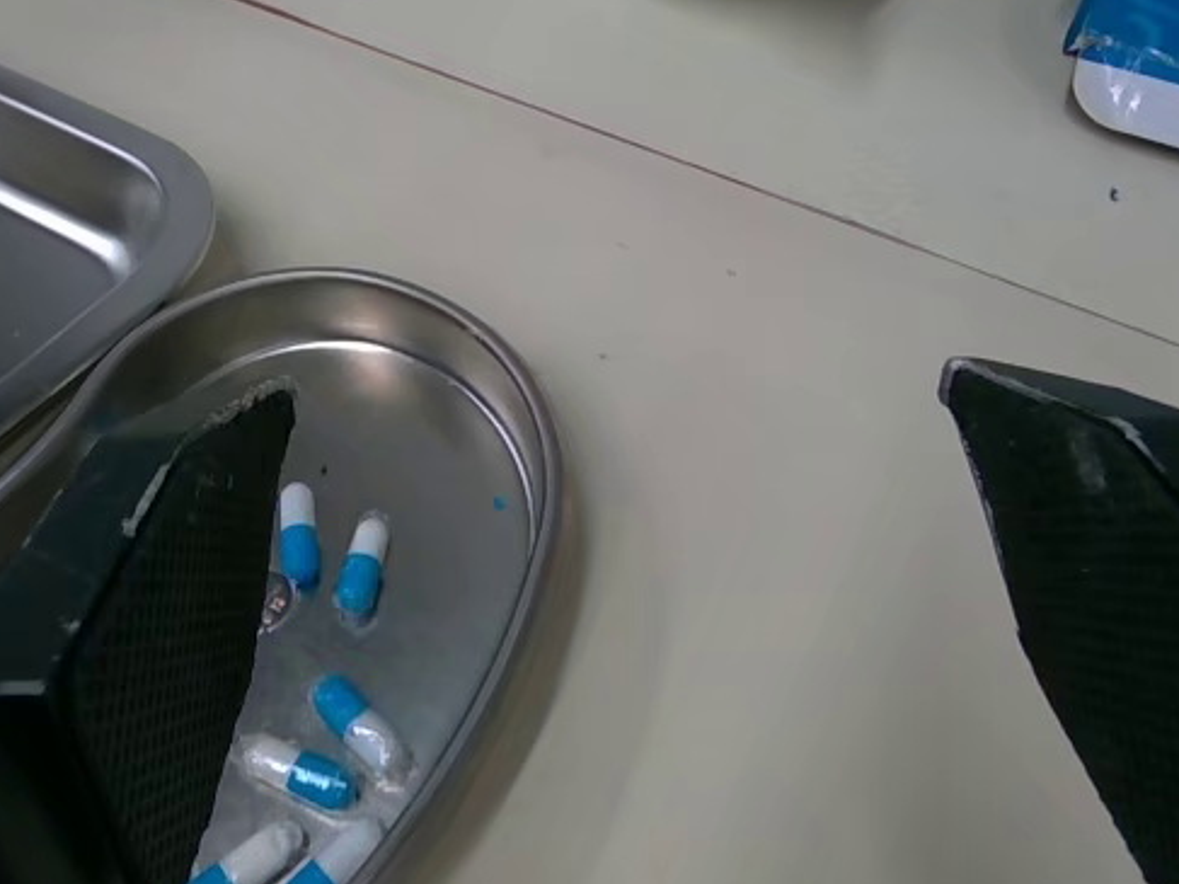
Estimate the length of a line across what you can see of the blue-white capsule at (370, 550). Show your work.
True span: about 2.1 cm
Opposite edges: (350, 613), (382, 516)
Apparent span = sqrt((382 - 350)^2 + (613 - 516)^2) = 102 px
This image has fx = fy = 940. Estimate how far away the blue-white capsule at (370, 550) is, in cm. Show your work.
Distance = focal length * true span / apparent span = 940 * 2.1 / 102 = 19.4 cm
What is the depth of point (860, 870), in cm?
15.6
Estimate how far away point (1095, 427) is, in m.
0.075
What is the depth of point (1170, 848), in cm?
6.9
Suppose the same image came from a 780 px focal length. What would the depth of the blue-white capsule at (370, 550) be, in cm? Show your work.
Distance = focal length * true span / apparent span = 780 * 2.1 / 102 = 16.1 cm
